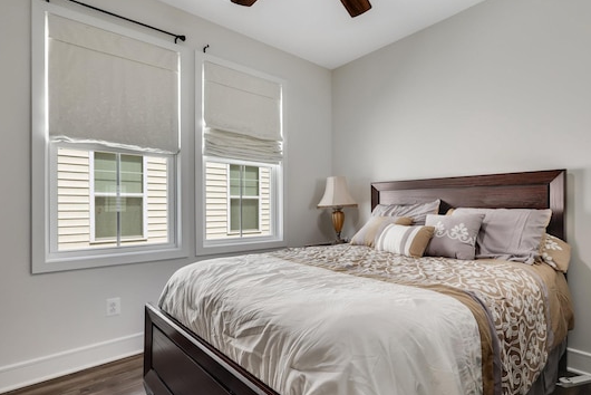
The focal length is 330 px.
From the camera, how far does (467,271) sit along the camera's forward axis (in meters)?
1.64

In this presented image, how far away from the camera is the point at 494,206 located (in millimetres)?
2433

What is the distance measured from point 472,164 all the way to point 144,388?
114 inches

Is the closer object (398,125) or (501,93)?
(501,93)

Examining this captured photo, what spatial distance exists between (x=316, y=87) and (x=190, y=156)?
71.1 inches

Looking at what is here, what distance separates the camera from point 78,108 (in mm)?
2434

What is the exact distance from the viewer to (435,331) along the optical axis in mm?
969

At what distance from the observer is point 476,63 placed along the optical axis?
2.66m

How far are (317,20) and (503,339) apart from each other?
2.89m

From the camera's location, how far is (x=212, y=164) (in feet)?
10.4

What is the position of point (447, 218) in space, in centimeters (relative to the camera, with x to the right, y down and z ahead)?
(112, 15, 231)

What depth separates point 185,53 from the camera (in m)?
2.95

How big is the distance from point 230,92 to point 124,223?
1510 millimetres

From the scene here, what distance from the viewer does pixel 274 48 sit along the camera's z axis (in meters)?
3.56

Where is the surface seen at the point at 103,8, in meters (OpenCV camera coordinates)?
(-1.41, -1.39, 2.58)

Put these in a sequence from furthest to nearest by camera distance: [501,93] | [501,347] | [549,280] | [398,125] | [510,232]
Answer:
[398,125] → [501,93] → [510,232] → [549,280] → [501,347]

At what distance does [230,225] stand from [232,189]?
0.37 metres

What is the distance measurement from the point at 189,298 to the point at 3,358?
4.76ft

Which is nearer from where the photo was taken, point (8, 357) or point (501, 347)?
point (501, 347)

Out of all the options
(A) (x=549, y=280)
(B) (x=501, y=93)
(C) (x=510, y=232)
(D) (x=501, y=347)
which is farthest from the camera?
(B) (x=501, y=93)

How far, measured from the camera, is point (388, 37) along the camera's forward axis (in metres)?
3.26

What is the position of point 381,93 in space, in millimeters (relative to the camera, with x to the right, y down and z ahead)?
(930, -1105, 3457)
